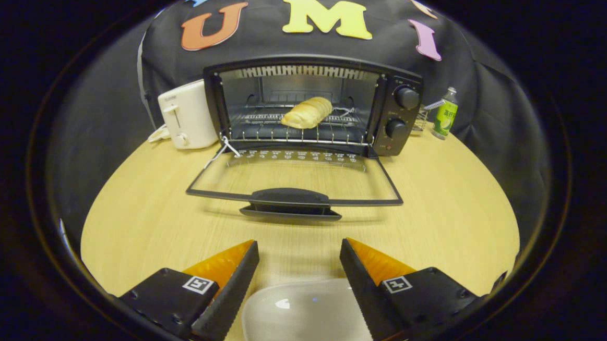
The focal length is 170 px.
[request] From the camera, how far is the door at pixel (296,195)? In mm, please. Reply in plain English.
[reply] The door at pixel (296,195) appears at a camera distance of 175 mm.
[request] What's the range from the camera to the toaster oven at pixel (395,112)? In mm, please. Reply in plain English.
[reply] Measured from the camera, the toaster oven at pixel (395,112) is 218 mm away.
[request] If I'm looking through this camera, how far away is the bread at pixel (307,112)? In mm, please. Reply in plain English.
[reply] The depth of the bread at pixel (307,112) is 267 mm.
[request] How far are the bread at pixel (307,112) and the door at pixel (296,195) from each other? In mm, please. Reply in plain English.
[reply] From the bread at pixel (307,112) to the door at pixel (296,195) it is 167 mm.
